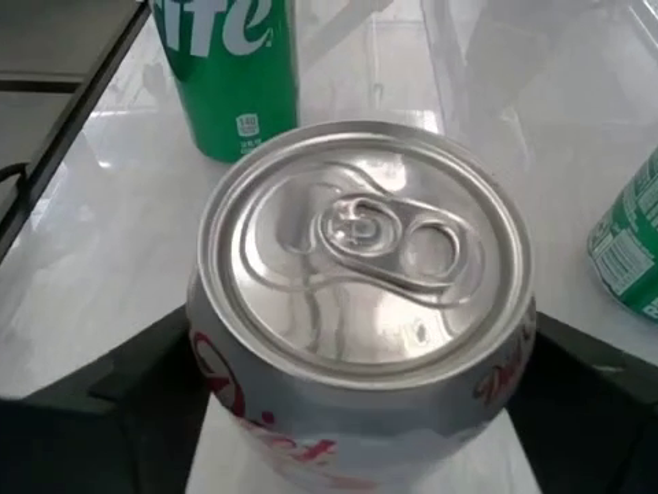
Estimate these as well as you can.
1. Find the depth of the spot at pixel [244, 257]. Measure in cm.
Its depth is about 7.4 cm.
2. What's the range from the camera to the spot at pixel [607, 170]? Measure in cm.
The depth is 25.1 cm.
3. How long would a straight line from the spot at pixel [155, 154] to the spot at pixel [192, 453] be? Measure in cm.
Approximately 21.5 cm.
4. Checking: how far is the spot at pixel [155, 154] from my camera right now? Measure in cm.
About 26.1 cm from the camera.
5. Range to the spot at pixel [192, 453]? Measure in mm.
Approximately 85 mm.
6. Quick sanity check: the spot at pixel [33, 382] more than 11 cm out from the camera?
yes
